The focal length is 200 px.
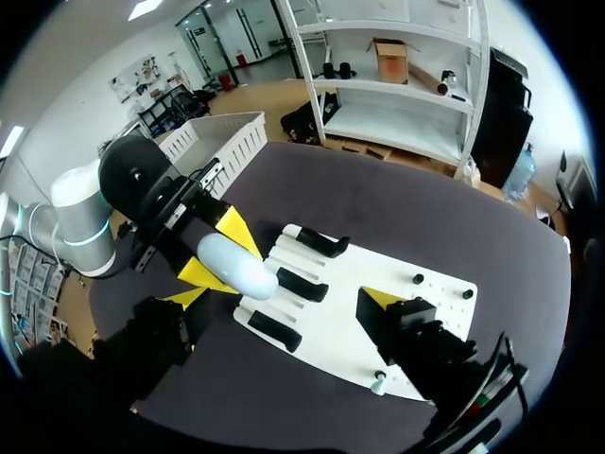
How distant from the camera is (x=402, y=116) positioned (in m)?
1.32

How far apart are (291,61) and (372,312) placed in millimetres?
3908

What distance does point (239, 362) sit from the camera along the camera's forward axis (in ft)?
0.67

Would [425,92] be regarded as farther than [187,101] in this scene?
No

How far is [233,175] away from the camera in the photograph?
0.40m

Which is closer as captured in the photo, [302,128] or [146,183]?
[146,183]

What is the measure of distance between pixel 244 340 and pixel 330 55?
1860mm

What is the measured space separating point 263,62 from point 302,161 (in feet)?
13.89

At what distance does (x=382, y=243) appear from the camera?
251 mm

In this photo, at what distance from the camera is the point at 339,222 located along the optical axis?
0.29m

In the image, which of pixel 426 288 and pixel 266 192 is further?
pixel 266 192

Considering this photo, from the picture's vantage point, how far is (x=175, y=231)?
16.3 cm

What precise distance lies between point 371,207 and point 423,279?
0.13 m

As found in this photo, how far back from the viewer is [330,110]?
155.3cm

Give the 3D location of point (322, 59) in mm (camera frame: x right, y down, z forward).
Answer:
(466, -2365, 2193)

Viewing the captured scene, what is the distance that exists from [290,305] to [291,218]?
13.5cm

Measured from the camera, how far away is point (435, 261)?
0.21 meters

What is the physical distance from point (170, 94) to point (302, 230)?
336.2 cm

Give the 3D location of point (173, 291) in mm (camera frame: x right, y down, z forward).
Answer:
(-204, 123, 288)

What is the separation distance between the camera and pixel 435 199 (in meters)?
0.26

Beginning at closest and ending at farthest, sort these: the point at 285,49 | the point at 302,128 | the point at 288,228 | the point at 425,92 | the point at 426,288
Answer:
the point at 426,288 → the point at 288,228 → the point at 425,92 → the point at 302,128 → the point at 285,49

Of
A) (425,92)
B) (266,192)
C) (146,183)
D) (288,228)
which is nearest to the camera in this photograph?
(146,183)

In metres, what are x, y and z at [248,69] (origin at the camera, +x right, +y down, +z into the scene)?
(-0.922, -3.257, 3.334)
